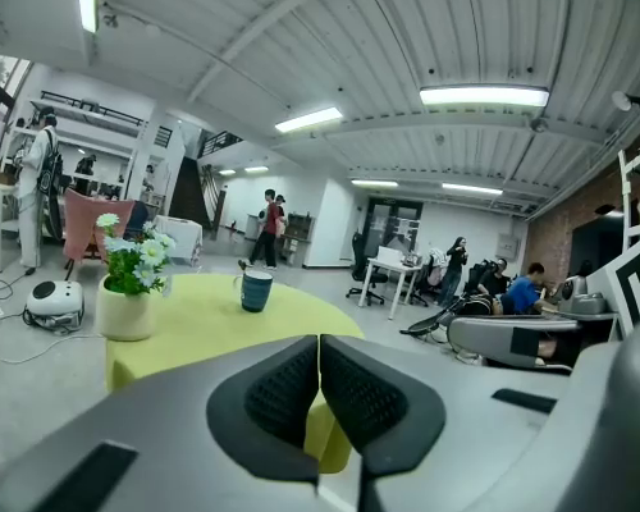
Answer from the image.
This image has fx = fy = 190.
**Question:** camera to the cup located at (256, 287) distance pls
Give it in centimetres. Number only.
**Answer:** 48.1

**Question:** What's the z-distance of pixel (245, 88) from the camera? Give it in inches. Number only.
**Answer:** 98.2

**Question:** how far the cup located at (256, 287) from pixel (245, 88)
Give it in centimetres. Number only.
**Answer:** 369.6

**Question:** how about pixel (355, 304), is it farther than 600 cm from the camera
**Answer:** No.

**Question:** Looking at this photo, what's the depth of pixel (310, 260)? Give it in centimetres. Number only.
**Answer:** 524.0

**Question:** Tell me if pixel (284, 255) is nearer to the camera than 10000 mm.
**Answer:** Yes.

